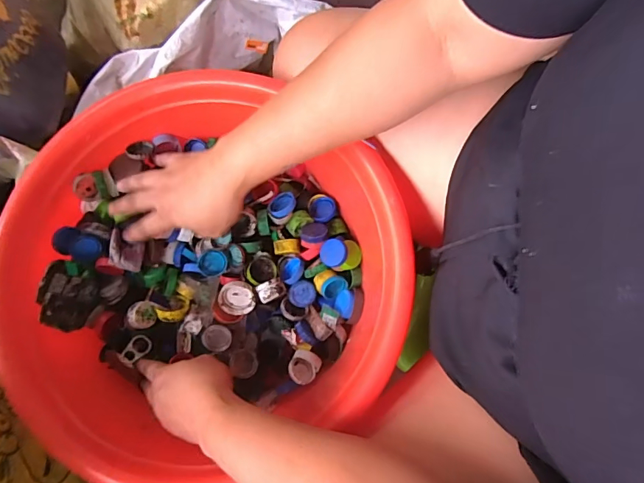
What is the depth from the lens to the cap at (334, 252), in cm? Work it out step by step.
Opposite edges: (333, 238), (333, 267)
Physical size parallel to the image plane ~ 3.3 cm
Size in pixels = 267 - 238 = 29 px
Focal length ~ 440 px
Depth = focal length * physical size / size in pixels = 440 * 3.3 / 29 = 50.1 cm
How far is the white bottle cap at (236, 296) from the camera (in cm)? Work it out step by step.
Opposite edges: (216, 299), (255, 298)
Physical size parallel to the image plane ~ 4.4 cm
Size in pixels = sqrt((255 - 216)**2 + (299 - 298)**2) = 39 px
Depth = focal length * physical size / size in pixels = 440 * 4.4 / 39 = 49.6 cm
